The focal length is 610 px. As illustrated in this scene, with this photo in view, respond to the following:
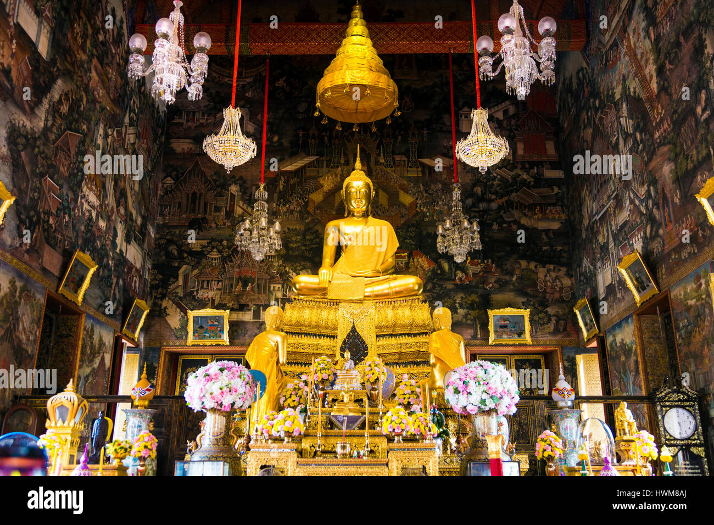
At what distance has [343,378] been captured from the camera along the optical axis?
5.64 m

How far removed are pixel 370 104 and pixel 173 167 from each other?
395cm

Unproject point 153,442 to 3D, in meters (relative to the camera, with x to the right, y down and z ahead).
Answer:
(-1.56, 1.38, 4.71)

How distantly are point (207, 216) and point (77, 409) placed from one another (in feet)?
21.1

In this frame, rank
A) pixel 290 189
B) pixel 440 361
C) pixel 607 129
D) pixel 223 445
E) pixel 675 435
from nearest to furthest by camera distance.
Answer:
1. pixel 223 445
2. pixel 675 435
3. pixel 440 361
4. pixel 607 129
5. pixel 290 189

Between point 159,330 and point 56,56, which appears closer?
point 56,56

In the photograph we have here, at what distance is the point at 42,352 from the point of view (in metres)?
7.23

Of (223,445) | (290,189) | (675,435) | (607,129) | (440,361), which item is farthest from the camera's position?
(290,189)

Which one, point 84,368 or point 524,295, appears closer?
point 84,368

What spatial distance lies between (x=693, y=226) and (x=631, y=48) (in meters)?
2.97

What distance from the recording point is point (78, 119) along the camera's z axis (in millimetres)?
7441

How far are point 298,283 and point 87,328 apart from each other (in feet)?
9.10

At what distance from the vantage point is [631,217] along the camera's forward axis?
8086mm

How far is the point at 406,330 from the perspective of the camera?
7.81 meters

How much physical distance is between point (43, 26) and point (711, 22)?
6789 millimetres

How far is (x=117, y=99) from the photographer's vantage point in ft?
28.8

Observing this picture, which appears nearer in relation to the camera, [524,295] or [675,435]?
[675,435]

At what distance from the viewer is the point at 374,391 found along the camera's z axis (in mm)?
5816

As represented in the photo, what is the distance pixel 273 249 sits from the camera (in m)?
9.39

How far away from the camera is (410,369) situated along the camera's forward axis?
7504mm

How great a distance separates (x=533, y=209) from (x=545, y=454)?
21.5 ft

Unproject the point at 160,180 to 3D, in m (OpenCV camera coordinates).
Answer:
(-3.44, -1.43, 10.76)

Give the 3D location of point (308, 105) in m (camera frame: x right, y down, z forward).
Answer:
(-0.88, -2.89, 11.27)
